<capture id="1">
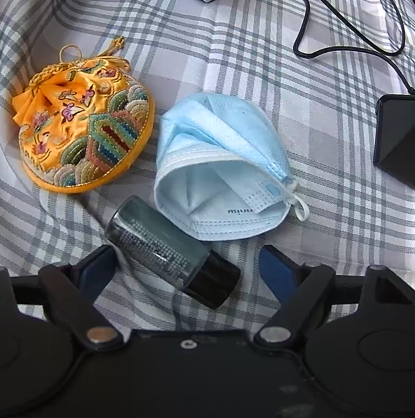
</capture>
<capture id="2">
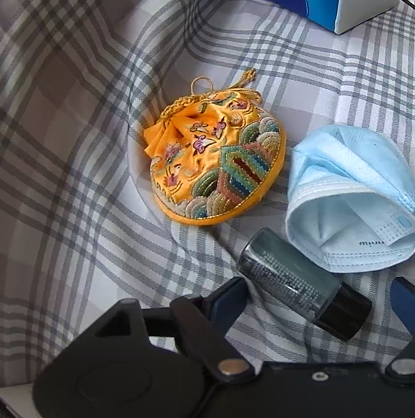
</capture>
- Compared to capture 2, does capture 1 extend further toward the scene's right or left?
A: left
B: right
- B
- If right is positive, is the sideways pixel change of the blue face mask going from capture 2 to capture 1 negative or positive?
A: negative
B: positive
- A
